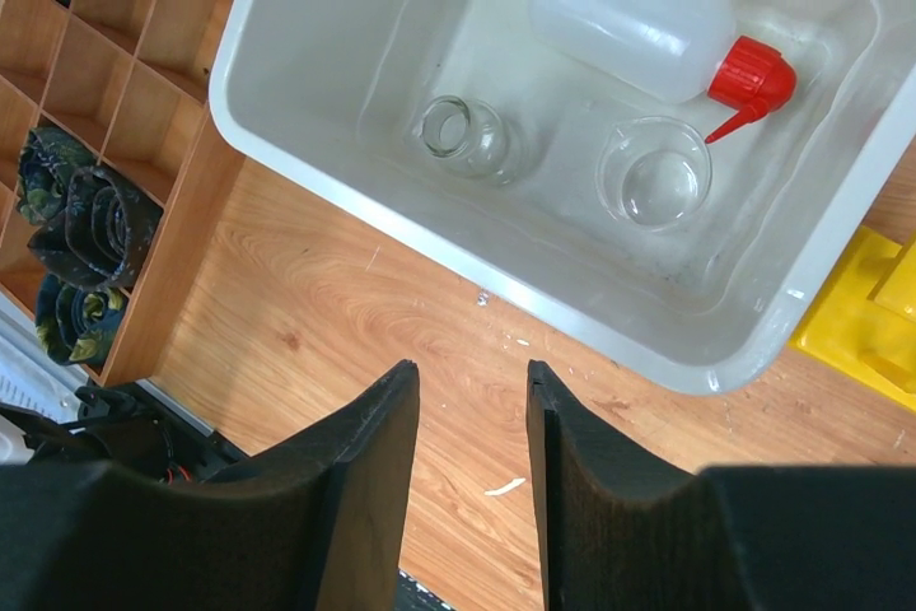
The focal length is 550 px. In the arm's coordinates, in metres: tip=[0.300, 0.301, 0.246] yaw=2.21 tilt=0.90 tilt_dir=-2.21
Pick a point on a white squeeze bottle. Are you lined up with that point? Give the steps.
White squeeze bottle: at (640, 38)
Going straight down, the gripper lands at: (601, 325)
Offset right in the picture ≈ 0.029 m
Offset up in the picture ≈ 0.159 m
Picture right, in the arm's axes = (cos(yaw), sin(yaw)) = (cos(2.21), sin(2.21)) = (-0.597, 0.803)
Picture up, in the arm's axes = (-sin(yaw), cos(yaw)) = (-0.803, -0.597)
Move = offset right × picture right + offset up × picture up = 0.029 × (-0.597, 0.803) + 0.159 × (-0.803, -0.597) = (-0.145, -0.072) m
Goal = tip + move = (0.300, 0.301) + (-0.145, -0.072) = (0.155, 0.229) m
Distance to move = √((-0.145)² + (-0.072)²) = 0.162 m
Lined up (within 0.02 m)? 0.162 ≥ 0.02, so no
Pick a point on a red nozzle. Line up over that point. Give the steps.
Red nozzle: at (748, 77)
Going straight down, the gripper lands at: (601, 325)
Offset right in the picture ≈ 0.083 m
Offset up in the picture ≈ 0.133 m
Picture right, in the arm's axes = (cos(yaw), sin(yaw)) = (cos(2.21), sin(2.21)) = (-0.597, 0.803)
Picture up, in the arm's axes = (-sin(yaw), cos(yaw)) = (-0.803, -0.597)
Move = offset right × picture right + offset up × picture up = 0.083 × (-0.597, 0.803) + 0.133 × (-0.803, -0.597) = (-0.156, -0.013) m
Goal = tip + move = (0.300, 0.301) + (-0.156, -0.013) = (0.144, 0.288) m
Distance to move = √((-0.156)² + (-0.013)²) = 0.157 m
Lined up before the move (within 0.02 m)? 0.157 ≥ 0.02, so no
